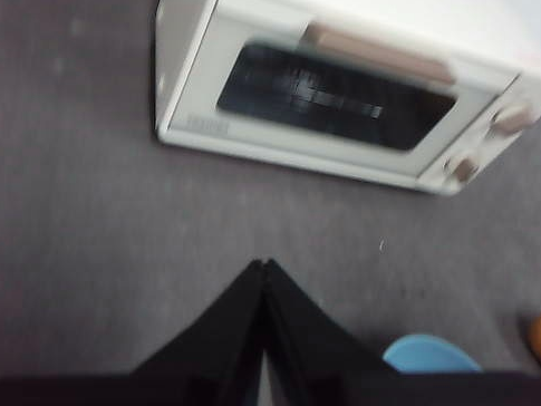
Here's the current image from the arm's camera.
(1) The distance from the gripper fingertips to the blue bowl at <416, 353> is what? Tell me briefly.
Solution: Around 33.4 cm to the blue bowl at <416, 353>.
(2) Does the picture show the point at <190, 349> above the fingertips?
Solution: No.
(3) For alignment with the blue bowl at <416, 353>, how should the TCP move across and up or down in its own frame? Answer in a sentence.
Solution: Go 12.3 cm right and 20.8 cm down.
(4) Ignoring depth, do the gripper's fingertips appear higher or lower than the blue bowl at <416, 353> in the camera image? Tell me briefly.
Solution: The gripper's fingertips are higher in the camera image.
